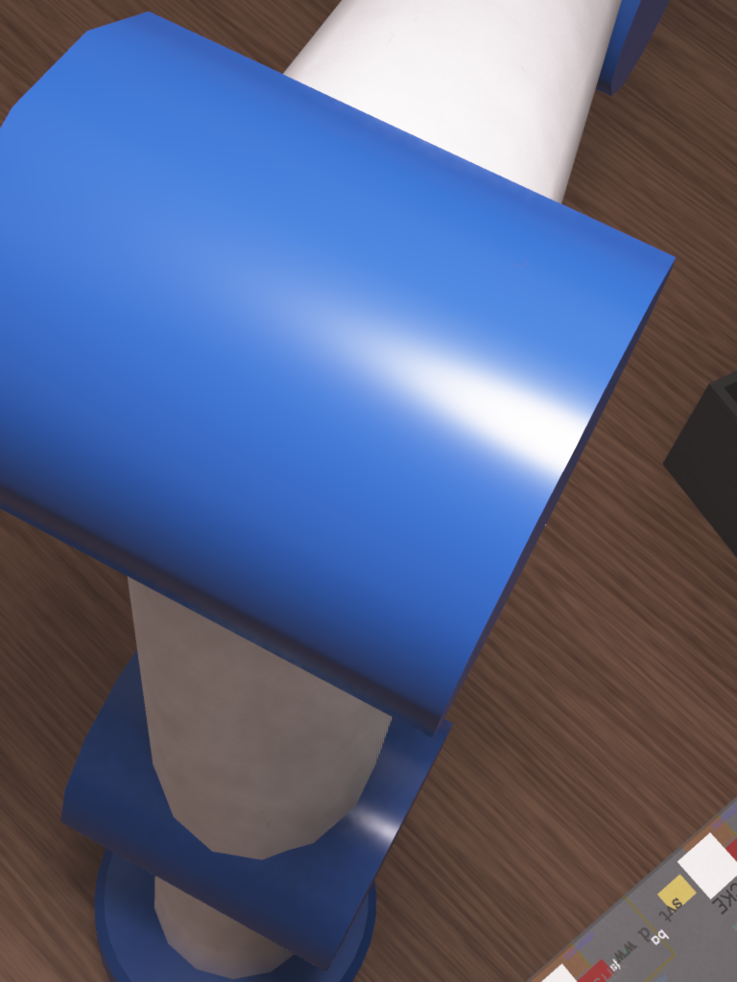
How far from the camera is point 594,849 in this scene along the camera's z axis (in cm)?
64.6

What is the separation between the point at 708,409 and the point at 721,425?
1.0 centimetres

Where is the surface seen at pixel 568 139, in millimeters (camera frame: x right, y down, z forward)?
(44, -78, 310)

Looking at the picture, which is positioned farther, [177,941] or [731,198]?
[731,198]

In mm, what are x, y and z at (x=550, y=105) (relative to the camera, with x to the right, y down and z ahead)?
(39, -82, 299)

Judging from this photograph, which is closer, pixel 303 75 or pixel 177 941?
pixel 303 75

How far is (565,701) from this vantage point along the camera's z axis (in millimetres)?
683

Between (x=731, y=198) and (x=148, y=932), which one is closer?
(x=148, y=932)

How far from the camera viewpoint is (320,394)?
197 millimetres

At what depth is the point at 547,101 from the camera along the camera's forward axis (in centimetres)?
29.8

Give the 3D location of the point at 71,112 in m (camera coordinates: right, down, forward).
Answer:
(-0.044, -0.056, 0.208)

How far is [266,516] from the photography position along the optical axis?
20.3 cm

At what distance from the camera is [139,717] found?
42.4 centimetres

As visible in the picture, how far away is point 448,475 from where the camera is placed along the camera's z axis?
194 millimetres

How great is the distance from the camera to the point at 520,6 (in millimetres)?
314

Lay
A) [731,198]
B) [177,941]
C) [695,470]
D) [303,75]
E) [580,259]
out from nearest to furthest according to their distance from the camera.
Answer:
[580,259]
[303,75]
[177,941]
[695,470]
[731,198]

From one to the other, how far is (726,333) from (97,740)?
52.0 cm

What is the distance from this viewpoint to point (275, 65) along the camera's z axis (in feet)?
2.911

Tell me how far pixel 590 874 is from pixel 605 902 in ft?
0.046

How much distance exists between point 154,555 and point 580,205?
0.686 m

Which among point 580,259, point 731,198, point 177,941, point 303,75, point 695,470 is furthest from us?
point 731,198

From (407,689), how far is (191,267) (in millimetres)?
70

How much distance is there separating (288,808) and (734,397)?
43.1 cm
